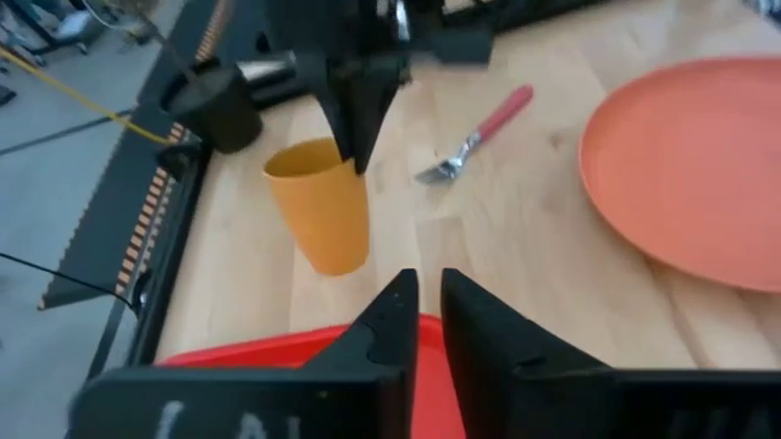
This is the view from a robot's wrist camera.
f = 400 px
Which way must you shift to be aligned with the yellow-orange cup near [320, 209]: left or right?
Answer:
left
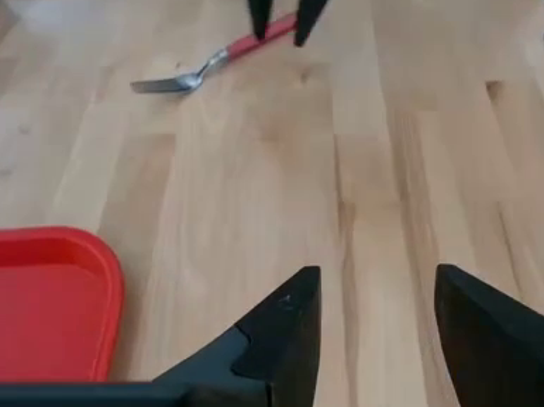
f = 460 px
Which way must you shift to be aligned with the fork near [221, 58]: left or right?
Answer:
left
